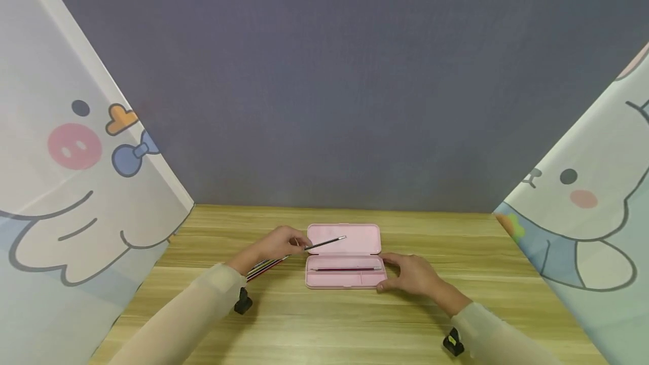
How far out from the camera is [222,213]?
718mm

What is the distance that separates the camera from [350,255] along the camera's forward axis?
60.5cm

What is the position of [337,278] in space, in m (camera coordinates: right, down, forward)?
(0.027, 0.263, 0.567)

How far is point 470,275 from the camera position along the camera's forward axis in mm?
580

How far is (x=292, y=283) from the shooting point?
0.556 meters

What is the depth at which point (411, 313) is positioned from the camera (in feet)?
1.668

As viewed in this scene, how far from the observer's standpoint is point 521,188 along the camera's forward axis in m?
0.664

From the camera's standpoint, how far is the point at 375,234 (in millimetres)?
632

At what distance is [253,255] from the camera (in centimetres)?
45.5

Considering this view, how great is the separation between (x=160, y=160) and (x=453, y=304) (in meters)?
0.755

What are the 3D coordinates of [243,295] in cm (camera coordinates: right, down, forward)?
(-15.6, 23.5, 42.9)

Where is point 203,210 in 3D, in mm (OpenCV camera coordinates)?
(-398, 100, 736)

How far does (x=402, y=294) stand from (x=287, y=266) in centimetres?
29.1

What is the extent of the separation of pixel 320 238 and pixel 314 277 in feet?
0.347

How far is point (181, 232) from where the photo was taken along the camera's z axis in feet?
2.174
